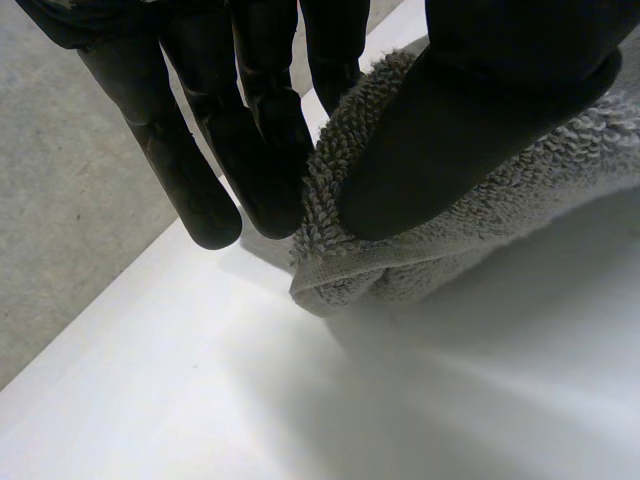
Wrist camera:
So how far away from us is the surface at column 79, row 138 in this picture? A rough figure will do.

approximately 553 millimeters

How far back from the lens is the surface at column 106, row 215? A rough figure will do.

approximately 585 millimeters

Camera-to-surface at column 109, row 170 range? A rough figure will do.

approximately 580 millimeters

How far is the surface at column 17, row 36 from where the picture was taken? A rough figure will do.

approximately 501 millimeters

How distant is the surface at column 106, row 215 from the surface at column 79, row 138? A rough figure will do.

approximately 114 millimeters

How far into the scene is the surface at column 82, row 134, counting from the camera? A rough figure will do.

approximately 554 millimeters

Is the surface at column 121, row 248 out past 1000 millimeters from the camera?

nope

